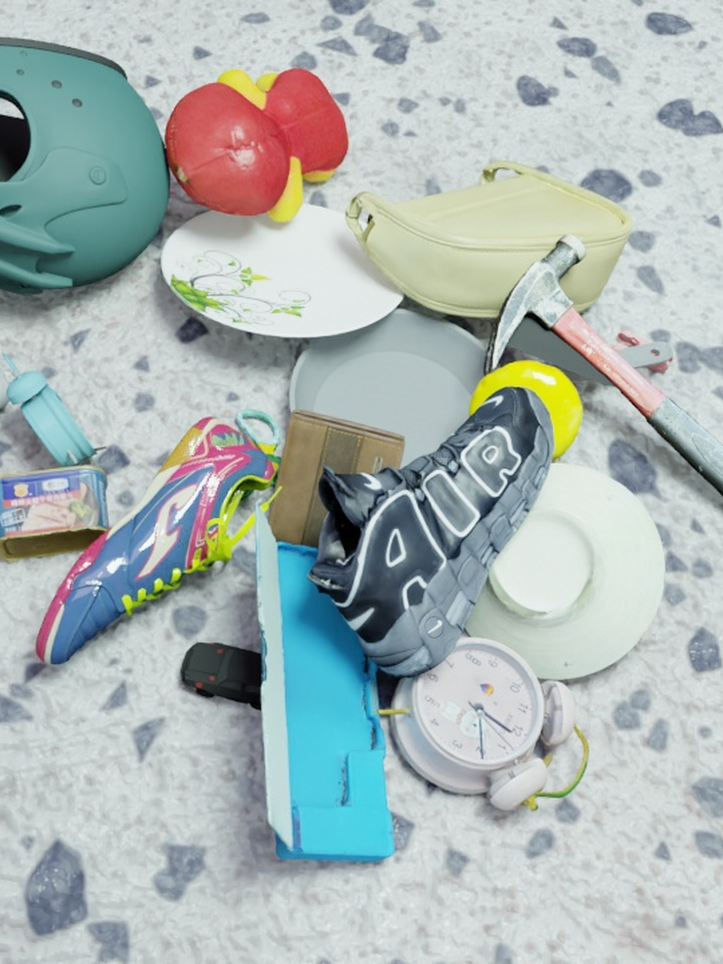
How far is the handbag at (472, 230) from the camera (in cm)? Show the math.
Edges: (361, 248), (633, 222)
True size across the view ≈ 25.5 cm
Apparent size = √((633 − 361)² + (248 − 222)²) = 273 px
Focal length ≈ 1230 px
Distance = focal length × true size / apparent size = 1230 × 25.5 / 273 = 114.9 cm
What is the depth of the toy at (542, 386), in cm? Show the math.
Edges: (482, 377), (580, 428)
True size across the view ≈ 9.2 cm
Apparent size = √((580 − 482)² + (428 − 377)²) = 110 px
Distance = focal length × true size / apparent size = 1230 × 9.2 / 110 = 102.9 cm
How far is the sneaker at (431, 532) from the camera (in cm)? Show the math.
Edges: (524, 388), (374, 664)
True size across the view ≈ 24.1 cm
Apparent size = √((524 − 374)² + (664 − 388)²) = 314 px
Distance = focal length × true size / apparent size = 1230 × 24.1 / 314 = 94.4 cm
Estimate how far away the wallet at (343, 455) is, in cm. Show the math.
Edges: (347, 421), (316, 547)
True size across the view ≈ 10.8 cm
Apparent size = √((347 − 316)² + (547 − 421)²) = 130 px
Distance = focal length × true size / apparent size = 1230 × 10.8 / 130 = 102.2 cm
